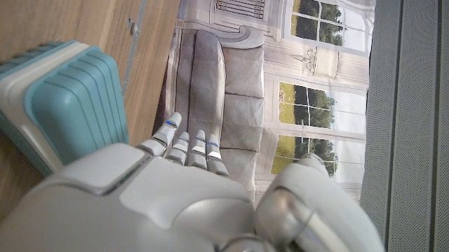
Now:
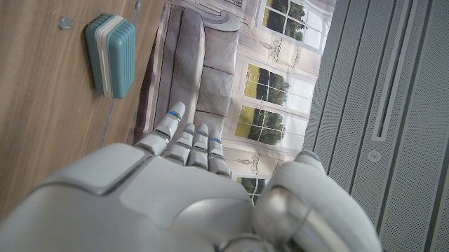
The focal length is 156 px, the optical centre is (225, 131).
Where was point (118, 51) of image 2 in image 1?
[62, 117]
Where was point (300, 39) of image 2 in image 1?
[340, 43]
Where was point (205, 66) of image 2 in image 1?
[227, 93]
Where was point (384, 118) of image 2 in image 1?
out of view
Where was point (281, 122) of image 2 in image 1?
[332, 150]
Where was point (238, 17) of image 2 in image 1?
[261, 31]
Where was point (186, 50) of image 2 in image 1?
[203, 77]
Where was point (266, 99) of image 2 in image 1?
[308, 122]
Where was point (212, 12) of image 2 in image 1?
[229, 30]
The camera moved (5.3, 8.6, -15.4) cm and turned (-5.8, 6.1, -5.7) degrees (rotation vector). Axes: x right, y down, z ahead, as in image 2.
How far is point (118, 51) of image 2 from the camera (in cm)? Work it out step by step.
In image 1: (62, 117)
Lens distortion: small, but non-square pixels can throw off triangulation
Depth: about 24.1 cm
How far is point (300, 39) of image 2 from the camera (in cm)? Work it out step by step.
In image 1: (340, 43)
Lens distortion: small, but non-square pixels can throw off triangulation
Depth: about 84.0 cm
